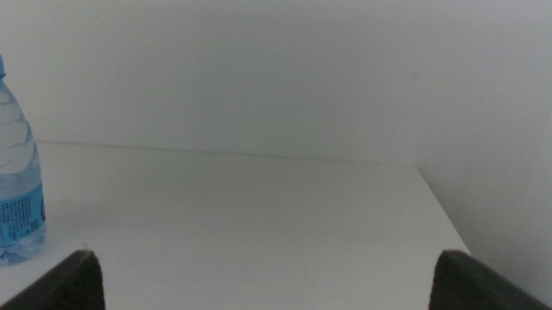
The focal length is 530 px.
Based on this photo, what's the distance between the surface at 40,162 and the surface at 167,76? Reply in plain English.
I get 17.3 cm.
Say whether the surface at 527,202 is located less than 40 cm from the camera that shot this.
no
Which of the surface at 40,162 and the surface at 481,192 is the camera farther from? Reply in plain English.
The surface at 481,192 lies farther out.
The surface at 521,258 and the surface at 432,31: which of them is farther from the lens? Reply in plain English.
That would be the surface at 521,258.
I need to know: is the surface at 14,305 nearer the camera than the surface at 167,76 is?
yes
